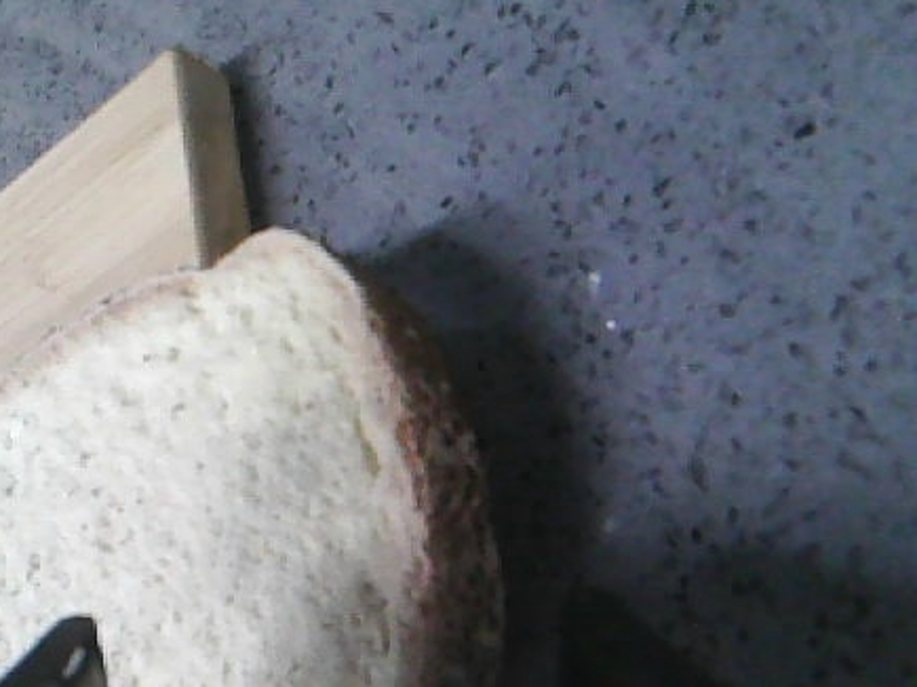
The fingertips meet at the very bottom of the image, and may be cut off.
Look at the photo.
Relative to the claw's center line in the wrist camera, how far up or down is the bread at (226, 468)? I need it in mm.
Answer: up 6 mm
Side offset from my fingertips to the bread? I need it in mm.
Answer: left 18 mm
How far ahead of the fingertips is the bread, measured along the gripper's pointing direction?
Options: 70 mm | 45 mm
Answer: 45 mm
